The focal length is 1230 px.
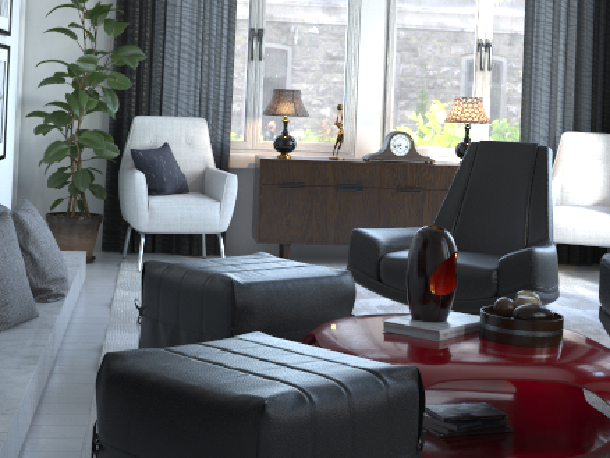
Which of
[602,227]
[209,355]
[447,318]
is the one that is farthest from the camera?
[602,227]

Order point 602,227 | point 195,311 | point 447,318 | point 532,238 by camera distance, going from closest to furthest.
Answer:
point 447,318, point 195,311, point 532,238, point 602,227

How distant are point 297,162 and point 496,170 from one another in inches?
72.9

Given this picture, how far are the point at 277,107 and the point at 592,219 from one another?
1.87 meters

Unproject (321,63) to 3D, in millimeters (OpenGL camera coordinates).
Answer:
(99, 1014, -7513)

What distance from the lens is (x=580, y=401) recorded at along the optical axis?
4.03 metres

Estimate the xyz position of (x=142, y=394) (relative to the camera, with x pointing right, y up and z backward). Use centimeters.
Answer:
(-36, -36, -281)

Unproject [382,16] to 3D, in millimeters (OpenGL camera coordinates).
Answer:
(477, 1307, -7501)

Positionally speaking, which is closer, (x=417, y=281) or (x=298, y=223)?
(x=417, y=281)

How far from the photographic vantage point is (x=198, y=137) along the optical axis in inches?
283

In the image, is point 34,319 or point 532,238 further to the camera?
point 532,238

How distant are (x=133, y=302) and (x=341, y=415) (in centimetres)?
305

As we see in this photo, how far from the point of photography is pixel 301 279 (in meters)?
4.31

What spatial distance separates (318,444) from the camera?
269cm

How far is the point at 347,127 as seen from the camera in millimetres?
7552

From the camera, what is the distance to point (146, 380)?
2.81 m

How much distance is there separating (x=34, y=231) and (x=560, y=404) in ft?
6.79

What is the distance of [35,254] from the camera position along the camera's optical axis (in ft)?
15.7

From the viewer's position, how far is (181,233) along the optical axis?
6.74m

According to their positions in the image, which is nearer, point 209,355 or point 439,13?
point 209,355

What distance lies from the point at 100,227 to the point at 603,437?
434cm

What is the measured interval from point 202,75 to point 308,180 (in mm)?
899

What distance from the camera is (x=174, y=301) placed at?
433 centimetres
